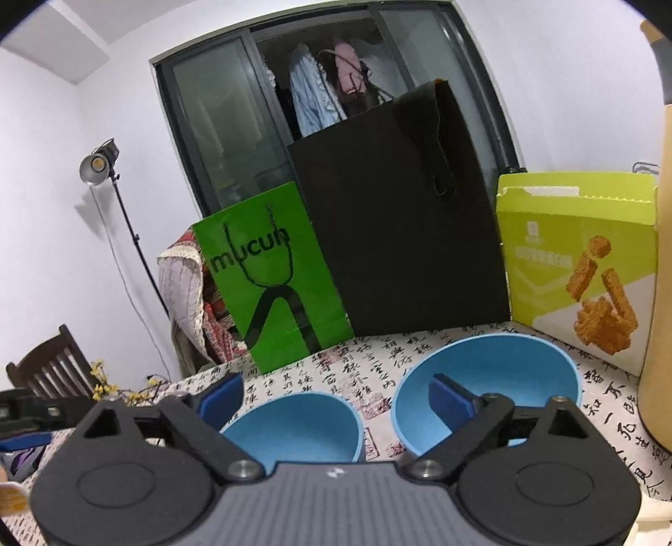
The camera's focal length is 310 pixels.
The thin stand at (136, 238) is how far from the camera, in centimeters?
147.6 centimeters
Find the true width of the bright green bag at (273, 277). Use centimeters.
17.3 centimeters
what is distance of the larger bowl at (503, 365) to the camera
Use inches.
10.6 inches
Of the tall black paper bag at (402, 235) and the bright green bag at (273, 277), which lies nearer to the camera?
The tall black paper bag
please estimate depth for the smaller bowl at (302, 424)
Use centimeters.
30.2 centimeters
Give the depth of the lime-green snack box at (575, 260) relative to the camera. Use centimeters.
25.4 centimeters
